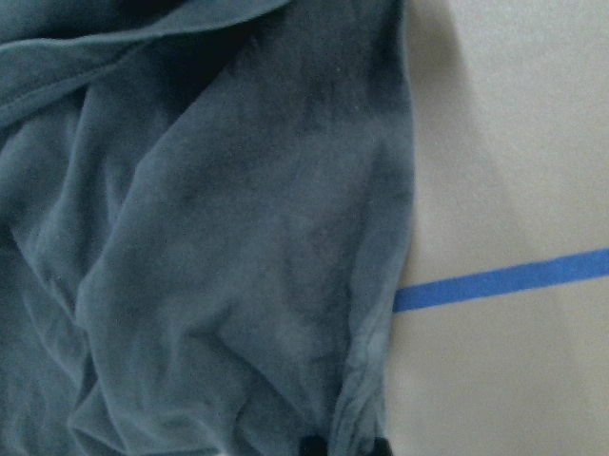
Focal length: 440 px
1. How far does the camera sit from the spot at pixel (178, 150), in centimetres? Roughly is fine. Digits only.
16
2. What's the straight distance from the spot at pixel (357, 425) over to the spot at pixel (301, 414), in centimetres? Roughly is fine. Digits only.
2
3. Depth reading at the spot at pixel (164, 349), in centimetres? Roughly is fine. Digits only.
17
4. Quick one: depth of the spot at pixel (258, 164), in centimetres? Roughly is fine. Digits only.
17
